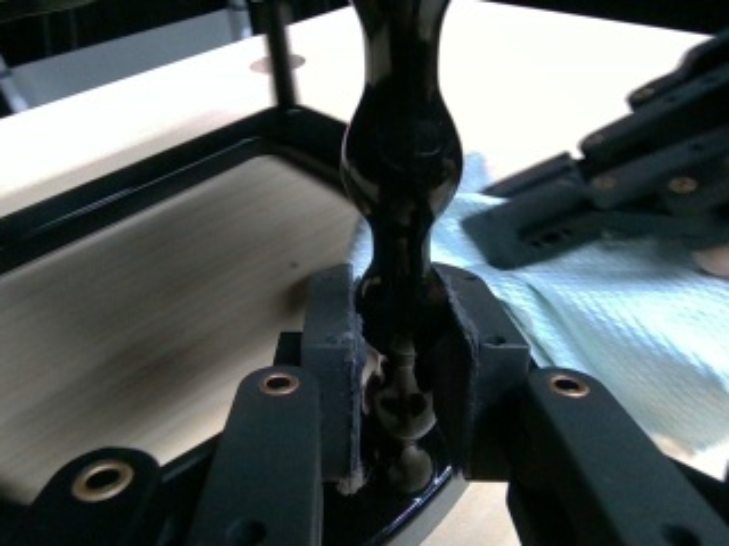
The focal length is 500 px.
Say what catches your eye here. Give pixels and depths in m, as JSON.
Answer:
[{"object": "cloth", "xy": [639, 317], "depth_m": 0.150}]

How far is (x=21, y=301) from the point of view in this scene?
0.688 ft

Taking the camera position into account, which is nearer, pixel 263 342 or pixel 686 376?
pixel 686 376

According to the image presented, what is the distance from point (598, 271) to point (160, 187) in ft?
0.728

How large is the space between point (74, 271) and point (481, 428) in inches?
8.35

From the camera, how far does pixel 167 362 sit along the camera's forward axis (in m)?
0.181

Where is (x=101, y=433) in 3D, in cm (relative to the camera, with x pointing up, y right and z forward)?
(-5.3, -8.7, 16.0)

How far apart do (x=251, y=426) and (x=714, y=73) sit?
16.3cm

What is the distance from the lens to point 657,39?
407 millimetres

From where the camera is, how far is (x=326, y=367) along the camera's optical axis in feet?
0.248

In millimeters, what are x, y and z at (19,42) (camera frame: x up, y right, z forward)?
(661, -988, 1371)

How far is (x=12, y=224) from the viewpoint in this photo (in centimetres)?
23.6

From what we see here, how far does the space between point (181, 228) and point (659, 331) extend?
206 mm

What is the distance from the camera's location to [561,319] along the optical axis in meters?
0.159

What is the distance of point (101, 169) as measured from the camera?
295mm

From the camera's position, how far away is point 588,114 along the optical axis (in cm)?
31.4

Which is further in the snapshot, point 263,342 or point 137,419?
point 263,342

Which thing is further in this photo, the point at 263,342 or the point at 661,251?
the point at 263,342
